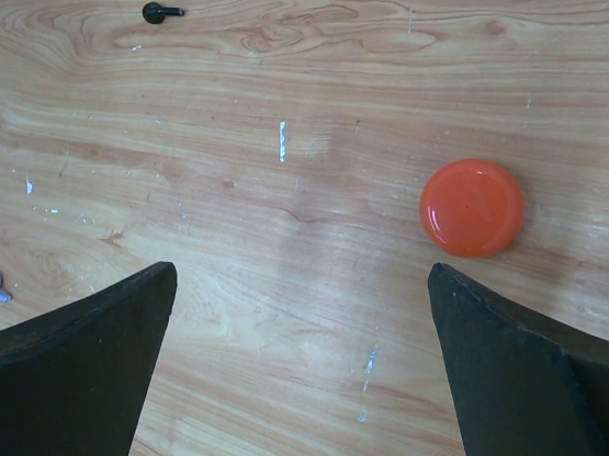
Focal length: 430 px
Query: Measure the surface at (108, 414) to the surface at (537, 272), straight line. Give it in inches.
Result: 7.5 in
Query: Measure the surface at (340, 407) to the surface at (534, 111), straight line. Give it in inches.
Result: 7.5 in
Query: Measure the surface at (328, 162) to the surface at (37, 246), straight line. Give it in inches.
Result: 10.8 in
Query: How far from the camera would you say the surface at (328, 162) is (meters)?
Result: 0.256 m
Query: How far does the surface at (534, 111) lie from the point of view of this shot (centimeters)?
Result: 20.8 cm
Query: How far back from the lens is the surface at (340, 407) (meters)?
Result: 0.246 m
